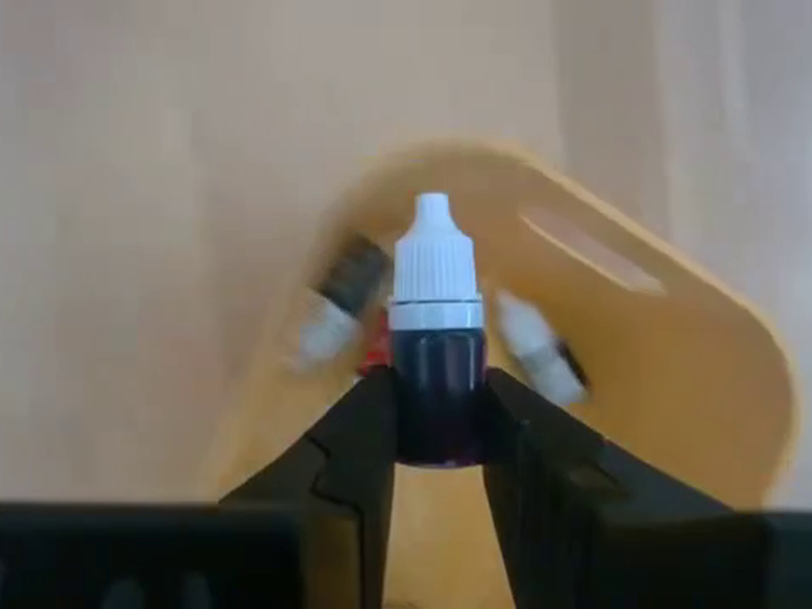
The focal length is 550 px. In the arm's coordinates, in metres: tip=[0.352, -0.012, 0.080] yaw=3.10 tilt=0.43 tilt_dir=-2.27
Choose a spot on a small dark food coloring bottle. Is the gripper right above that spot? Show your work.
Small dark food coloring bottle: at (435, 362)
Spot straight below the gripper: (432, 396)
Error right in the picture ≈ -0.003 m
Error up in the picture ≈ 0.008 m
Picture right, in the arm's axes = (cos(yaw), sin(yaw)) = (cos(3.10), sin(3.10)) = (-0.999, 0.042)
Picture up, in the arm's axes = (-sin(yaw), cos(yaw)) = (-0.042, -0.999)
Move = error right · picture right + error up · picture up = -0.003 · (-0.999, 0.042) + 0.008 · (-0.042, -0.999) = (0.003, -0.008) m
Target = tip + move = (0.352, -0.012) + (0.003, -0.008) = (0.355, -0.020) m
Length of the move = √(0.003² + (-0.008)²) = 0.009 m
Lined up (within 0.02 m)? 0.009 < 0.02, so yes
